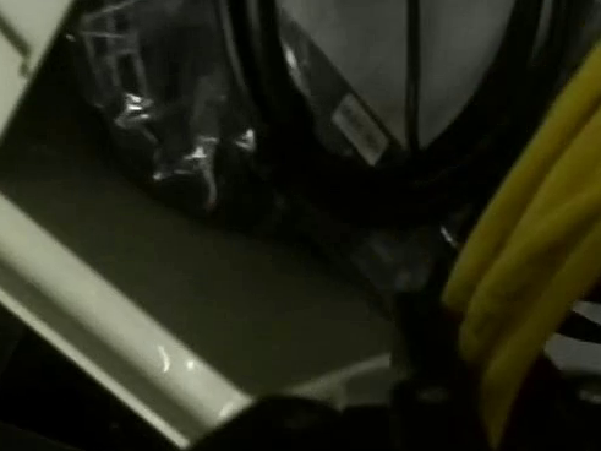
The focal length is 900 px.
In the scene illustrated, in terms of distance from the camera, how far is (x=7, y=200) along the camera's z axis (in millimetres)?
224

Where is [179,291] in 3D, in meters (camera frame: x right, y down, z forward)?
(-0.031, 0.017, 0.230)

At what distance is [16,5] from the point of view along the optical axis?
0.216 m

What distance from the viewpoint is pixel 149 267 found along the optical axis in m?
0.231

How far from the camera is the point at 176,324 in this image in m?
0.216

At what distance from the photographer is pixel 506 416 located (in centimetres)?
13.5

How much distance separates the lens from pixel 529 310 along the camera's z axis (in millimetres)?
137

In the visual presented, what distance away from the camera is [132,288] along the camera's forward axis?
21.9cm

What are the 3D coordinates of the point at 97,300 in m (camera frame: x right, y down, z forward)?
(-0.049, 0.018, 0.217)

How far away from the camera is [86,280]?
21.8 centimetres

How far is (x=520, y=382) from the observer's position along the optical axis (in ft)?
0.442

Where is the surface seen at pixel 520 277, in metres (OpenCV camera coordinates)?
(0.034, 0.008, 0.137)
